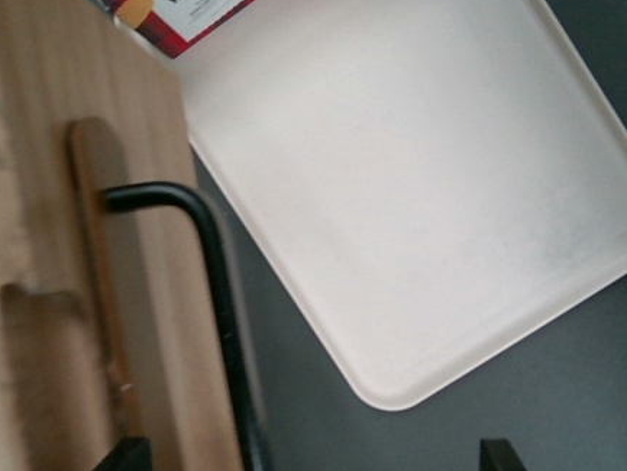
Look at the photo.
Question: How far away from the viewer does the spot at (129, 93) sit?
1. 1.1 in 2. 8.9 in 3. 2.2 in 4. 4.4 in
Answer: 2.

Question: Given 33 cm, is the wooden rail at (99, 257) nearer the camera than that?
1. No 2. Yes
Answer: 2.

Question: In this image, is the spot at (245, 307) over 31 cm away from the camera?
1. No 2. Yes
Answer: 2.

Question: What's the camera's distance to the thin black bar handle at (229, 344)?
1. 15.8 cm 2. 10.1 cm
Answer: 1.

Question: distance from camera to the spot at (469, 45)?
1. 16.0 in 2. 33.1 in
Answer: 1.

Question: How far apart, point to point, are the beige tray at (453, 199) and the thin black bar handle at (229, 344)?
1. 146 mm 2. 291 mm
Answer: 2.

